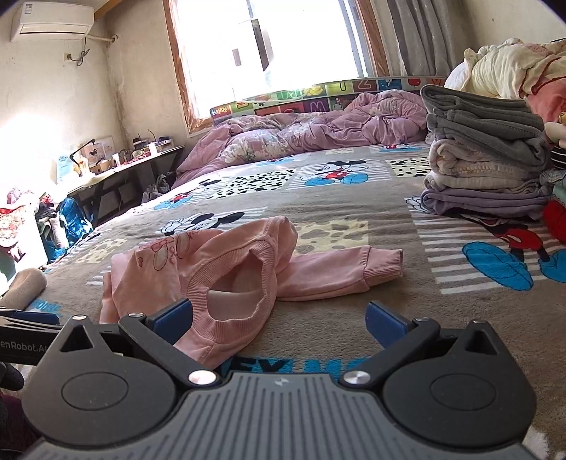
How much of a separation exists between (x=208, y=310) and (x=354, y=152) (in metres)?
1.106

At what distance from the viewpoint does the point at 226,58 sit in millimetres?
1638

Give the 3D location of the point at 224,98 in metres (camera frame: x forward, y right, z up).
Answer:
(1.772, -0.417, 1.068)

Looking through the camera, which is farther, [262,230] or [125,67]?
[125,67]

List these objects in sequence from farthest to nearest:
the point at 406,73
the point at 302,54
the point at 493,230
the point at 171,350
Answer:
the point at 302,54, the point at 406,73, the point at 493,230, the point at 171,350

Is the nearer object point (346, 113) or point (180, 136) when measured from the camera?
point (346, 113)

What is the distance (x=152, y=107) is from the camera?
1858mm

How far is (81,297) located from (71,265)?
0.284 m

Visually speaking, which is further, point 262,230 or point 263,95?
point 263,95

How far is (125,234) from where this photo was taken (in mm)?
686

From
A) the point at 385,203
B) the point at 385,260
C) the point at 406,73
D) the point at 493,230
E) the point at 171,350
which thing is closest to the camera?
the point at 171,350

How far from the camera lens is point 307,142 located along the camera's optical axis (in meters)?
1.371

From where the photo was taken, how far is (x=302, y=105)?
160.7 cm

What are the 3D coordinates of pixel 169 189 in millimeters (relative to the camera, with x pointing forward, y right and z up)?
(1778, -800, 364)

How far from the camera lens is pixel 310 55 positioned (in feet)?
5.009

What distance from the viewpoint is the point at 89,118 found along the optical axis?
161.9cm

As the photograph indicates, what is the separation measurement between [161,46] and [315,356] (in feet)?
7.884

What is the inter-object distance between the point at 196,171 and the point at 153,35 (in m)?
1.391

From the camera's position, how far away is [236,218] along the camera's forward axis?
57.2 centimetres

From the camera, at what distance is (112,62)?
1.695 meters

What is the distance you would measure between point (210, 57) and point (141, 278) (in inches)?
80.55

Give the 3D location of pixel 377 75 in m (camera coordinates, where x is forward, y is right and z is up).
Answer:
(1.434, 0.656, 1.101)

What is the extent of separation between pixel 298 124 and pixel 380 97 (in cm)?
53.2
